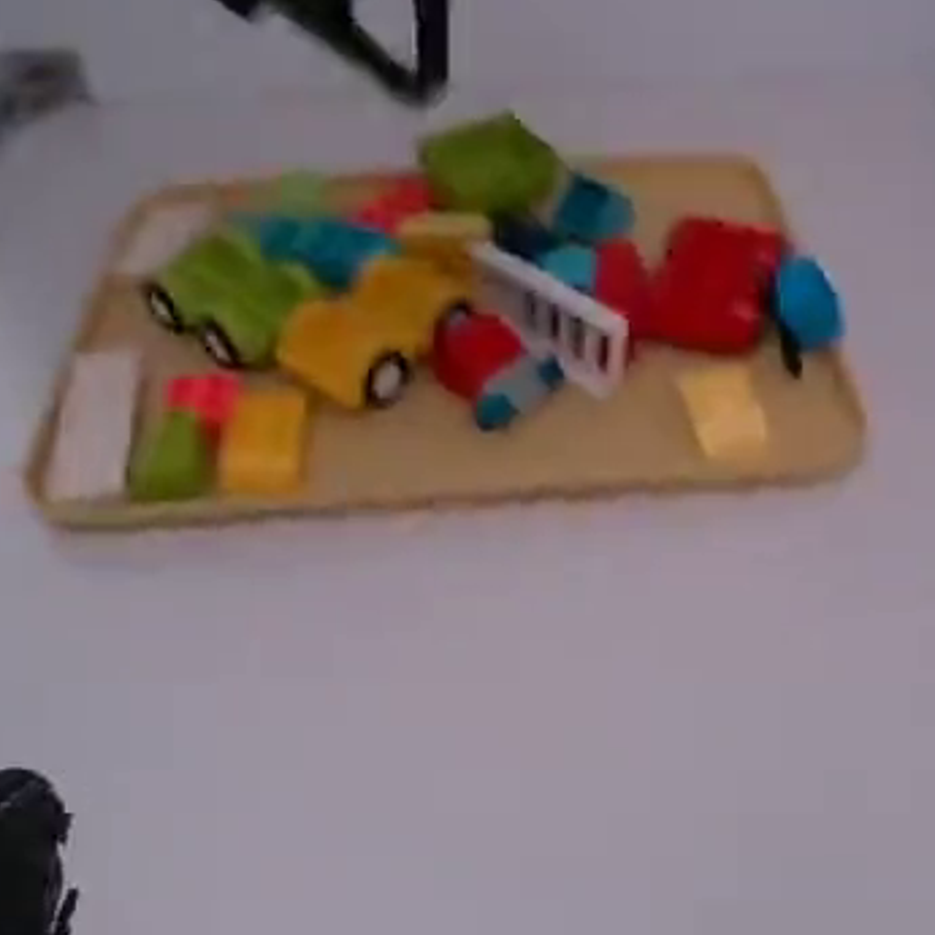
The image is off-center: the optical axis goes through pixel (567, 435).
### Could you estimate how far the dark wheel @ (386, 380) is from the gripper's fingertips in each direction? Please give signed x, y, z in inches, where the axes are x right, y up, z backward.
(-3.4, 2.4, -16.1)

